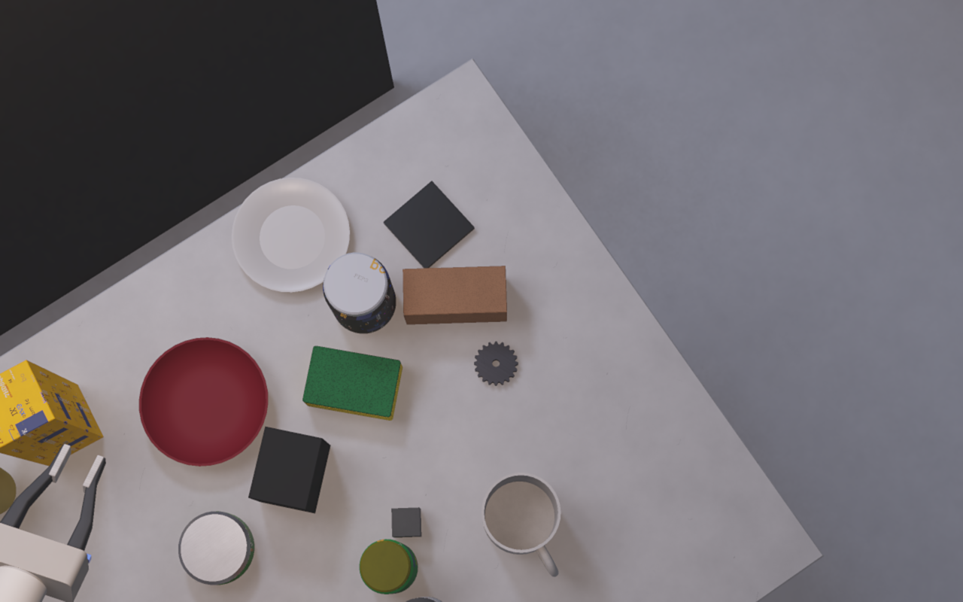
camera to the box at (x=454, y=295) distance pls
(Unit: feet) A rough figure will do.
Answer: 5 feet
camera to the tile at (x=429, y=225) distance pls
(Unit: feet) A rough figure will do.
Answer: 6 feet
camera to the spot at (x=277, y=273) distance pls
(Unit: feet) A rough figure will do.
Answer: 6 feet
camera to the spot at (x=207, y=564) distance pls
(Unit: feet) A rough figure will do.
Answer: 5 feet
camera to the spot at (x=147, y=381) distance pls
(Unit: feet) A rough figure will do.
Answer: 5 feet
